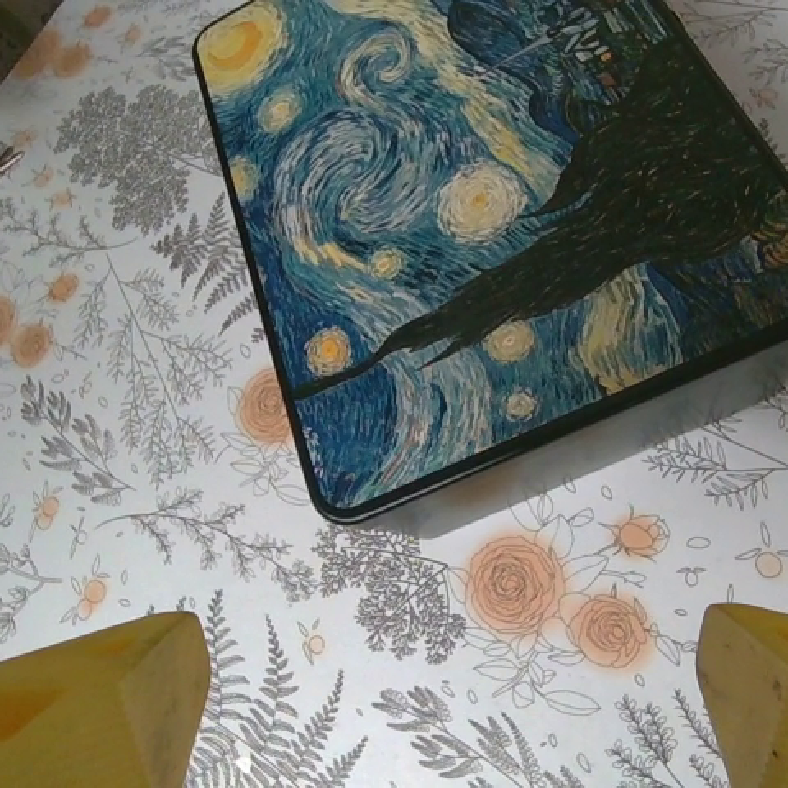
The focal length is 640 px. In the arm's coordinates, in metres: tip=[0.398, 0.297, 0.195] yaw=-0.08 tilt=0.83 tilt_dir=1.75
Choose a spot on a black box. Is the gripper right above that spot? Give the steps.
Black box: pixel (490, 230)
Going straight down, the gripper lands at: (571, 630)
Gap right in the picture ≈ -0.008 m
Gap up in the picture ≈ 0.128 m
Picture right, in the arm's axes = (cos(yaw), sin(yaw)) = (cos(-0.08), sin(-0.08)) = (0.997, -0.080)
Picture up, in the arm's axes = (-sin(yaw), cos(yaw)) = (0.080, 0.997)
Move = gap right × picture right + gap up × picture up = -0.008 × (0.997, -0.080) + 0.128 × (0.080, 0.997) = (0.002, 0.128) m
Goal = tip + move = (0.398, 0.297) + (0.002, 0.128) = (0.400, 0.425) m
Length of the move = √(0.002² + 0.128²) = 0.128 m
Lined up (within 0.02 m)? 0.128 ≥ 0.02, so no
